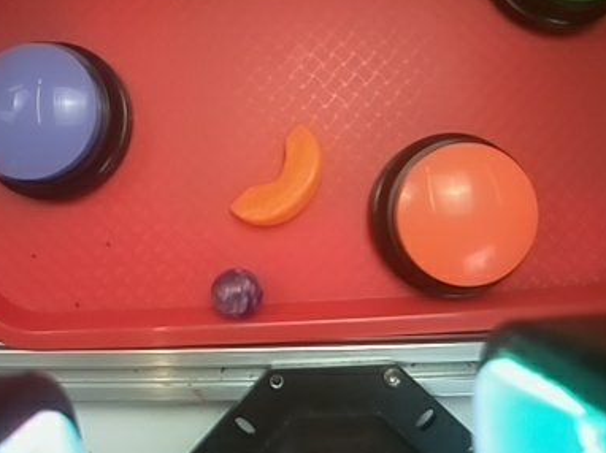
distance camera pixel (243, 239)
289 millimeters.
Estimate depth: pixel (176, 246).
288 millimeters.
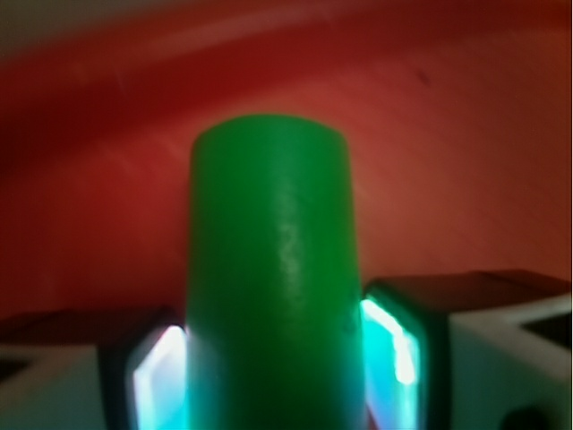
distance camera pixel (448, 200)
92 millimeters.
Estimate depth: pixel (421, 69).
95 millimeters.
